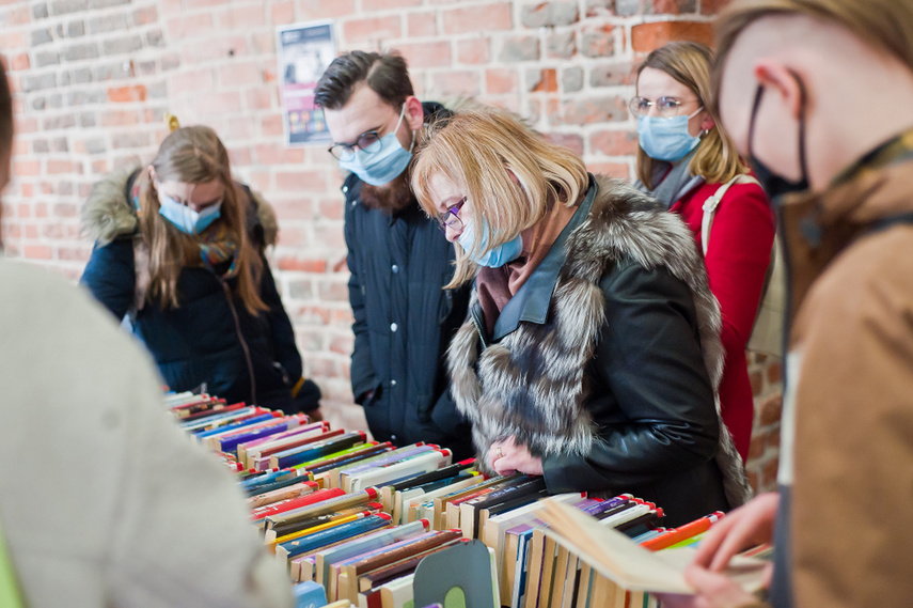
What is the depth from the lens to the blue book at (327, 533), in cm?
139.1
